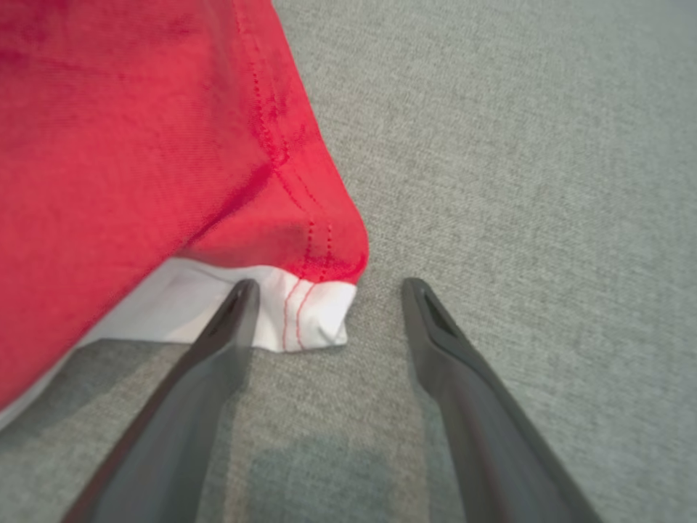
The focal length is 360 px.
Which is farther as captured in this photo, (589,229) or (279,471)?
(589,229)

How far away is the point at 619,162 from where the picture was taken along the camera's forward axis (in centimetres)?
13.6

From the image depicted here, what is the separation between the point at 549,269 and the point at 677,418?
50 millimetres

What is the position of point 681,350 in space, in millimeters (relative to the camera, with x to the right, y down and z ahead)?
(95, 25, 107)

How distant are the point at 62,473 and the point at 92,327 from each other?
3.3 cm

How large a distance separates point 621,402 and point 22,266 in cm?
15.6

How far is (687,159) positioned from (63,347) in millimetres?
217

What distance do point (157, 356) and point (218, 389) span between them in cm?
2.3

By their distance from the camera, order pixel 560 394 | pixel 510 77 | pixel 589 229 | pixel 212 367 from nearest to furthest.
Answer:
pixel 212 367, pixel 560 394, pixel 589 229, pixel 510 77

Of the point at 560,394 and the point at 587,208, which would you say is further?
the point at 587,208

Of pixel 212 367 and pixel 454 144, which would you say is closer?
pixel 212 367

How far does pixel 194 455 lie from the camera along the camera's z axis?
0.205 ft

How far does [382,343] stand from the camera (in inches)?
3.66

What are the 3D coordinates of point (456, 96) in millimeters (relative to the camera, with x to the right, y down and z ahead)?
(40, -61, 136)

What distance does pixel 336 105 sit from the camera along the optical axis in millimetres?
123

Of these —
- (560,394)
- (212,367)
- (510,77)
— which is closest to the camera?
(212,367)

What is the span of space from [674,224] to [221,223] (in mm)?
149

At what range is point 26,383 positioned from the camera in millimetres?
73

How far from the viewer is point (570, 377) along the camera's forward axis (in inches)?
3.86

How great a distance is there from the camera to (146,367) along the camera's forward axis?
82mm

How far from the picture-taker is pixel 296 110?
116 millimetres

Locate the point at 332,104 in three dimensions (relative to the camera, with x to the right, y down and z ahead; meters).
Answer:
(-0.006, -0.054, 0.123)

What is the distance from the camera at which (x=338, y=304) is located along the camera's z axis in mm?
90
